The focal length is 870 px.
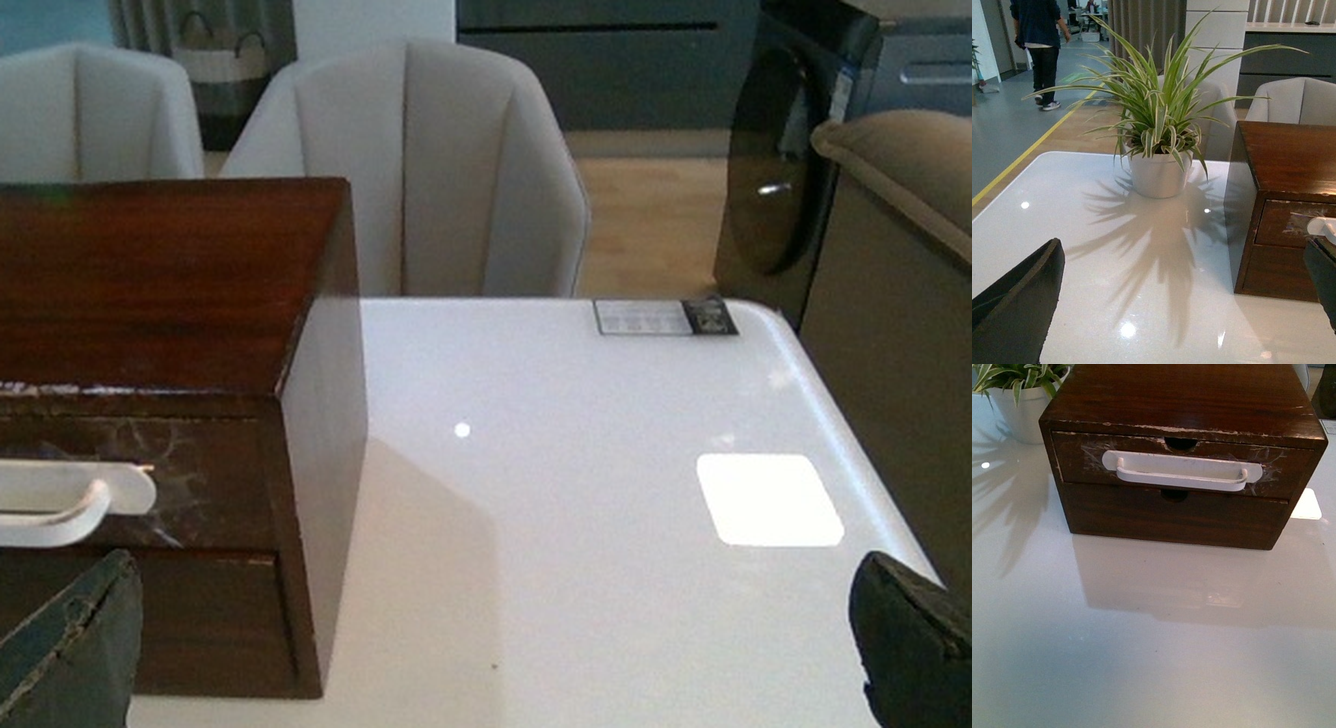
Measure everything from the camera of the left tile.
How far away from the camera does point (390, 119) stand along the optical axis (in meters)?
1.208

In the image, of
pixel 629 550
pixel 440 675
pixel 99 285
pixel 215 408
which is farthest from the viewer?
pixel 629 550

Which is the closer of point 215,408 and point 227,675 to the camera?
point 215,408

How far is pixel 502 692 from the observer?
0.495m

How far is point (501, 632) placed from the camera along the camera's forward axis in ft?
1.754

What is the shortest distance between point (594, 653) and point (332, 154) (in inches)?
34.45

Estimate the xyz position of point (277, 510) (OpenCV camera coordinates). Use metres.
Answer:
(-0.097, 0.068, 0.392)

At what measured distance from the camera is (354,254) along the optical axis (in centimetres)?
59.4

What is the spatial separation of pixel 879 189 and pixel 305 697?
1.449 m

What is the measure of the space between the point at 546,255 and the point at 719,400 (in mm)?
433

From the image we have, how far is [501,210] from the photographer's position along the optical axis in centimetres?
118.2

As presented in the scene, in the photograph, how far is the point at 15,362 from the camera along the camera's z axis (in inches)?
14.78

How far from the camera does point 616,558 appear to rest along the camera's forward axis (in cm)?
59.6

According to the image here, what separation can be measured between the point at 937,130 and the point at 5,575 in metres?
1.574

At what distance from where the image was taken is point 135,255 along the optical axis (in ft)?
1.549

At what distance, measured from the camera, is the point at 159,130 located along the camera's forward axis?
3.698 ft

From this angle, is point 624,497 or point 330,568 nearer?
point 330,568

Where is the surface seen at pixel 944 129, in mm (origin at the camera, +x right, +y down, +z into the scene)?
(770, -397, 1517)

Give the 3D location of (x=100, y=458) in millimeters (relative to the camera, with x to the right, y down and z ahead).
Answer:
(-174, 43, 375)

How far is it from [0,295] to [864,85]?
1.698 meters

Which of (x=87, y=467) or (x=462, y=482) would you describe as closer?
(x=87, y=467)

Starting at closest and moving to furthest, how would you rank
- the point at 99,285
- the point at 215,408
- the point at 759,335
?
the point at 215,408 → the point at 99,285 → the point at 759,335

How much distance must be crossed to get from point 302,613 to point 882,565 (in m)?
0.376
